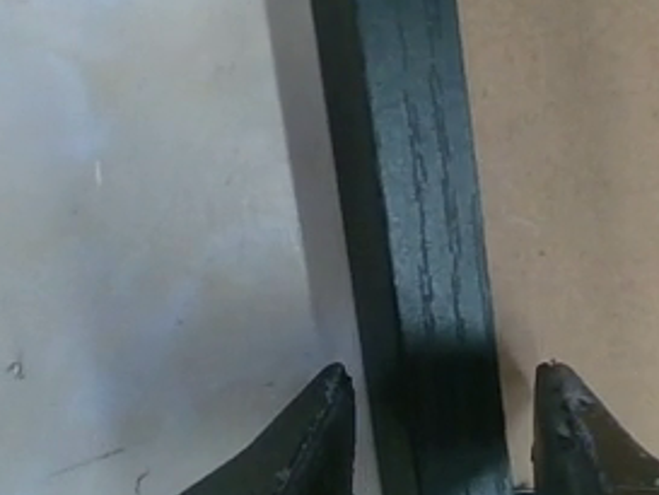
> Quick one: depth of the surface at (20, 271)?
137 mm.
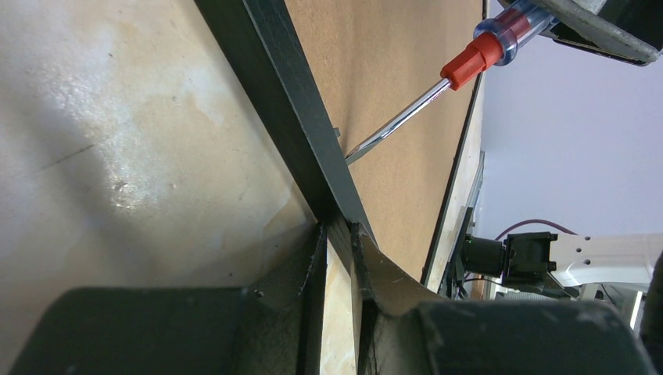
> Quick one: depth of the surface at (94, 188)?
70 mm.
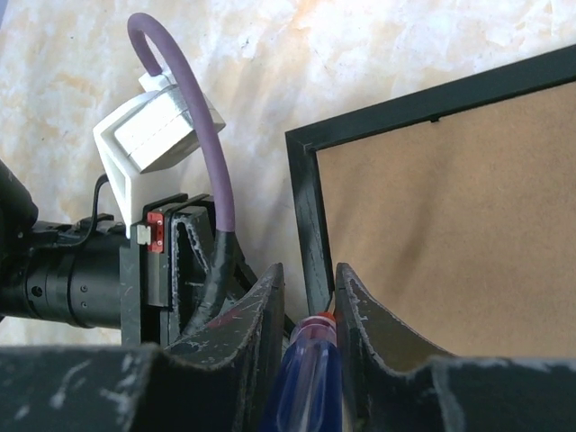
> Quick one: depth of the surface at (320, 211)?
240 mm.
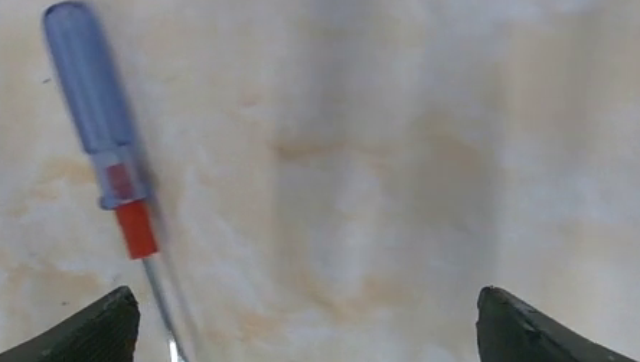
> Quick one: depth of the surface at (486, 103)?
201 mm.
